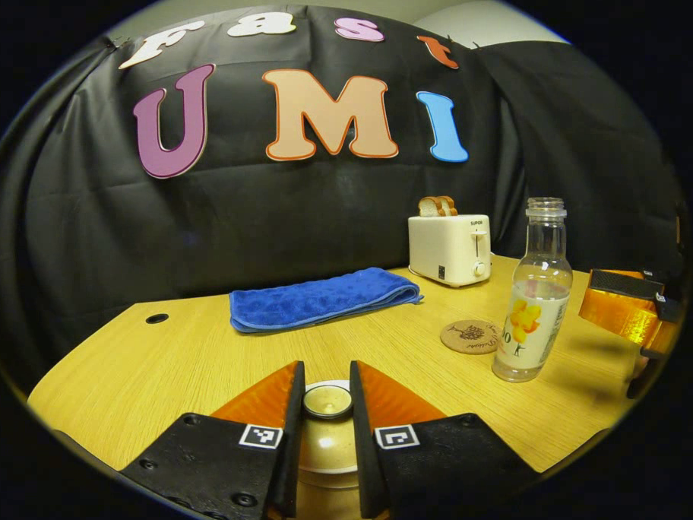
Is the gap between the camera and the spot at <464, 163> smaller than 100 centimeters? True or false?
true
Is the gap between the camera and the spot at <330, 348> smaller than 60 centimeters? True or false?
true
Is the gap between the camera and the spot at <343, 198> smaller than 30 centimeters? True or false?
false
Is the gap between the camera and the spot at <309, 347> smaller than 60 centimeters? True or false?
true
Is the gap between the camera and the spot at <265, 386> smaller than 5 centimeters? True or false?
false
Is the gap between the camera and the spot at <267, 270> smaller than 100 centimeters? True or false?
true
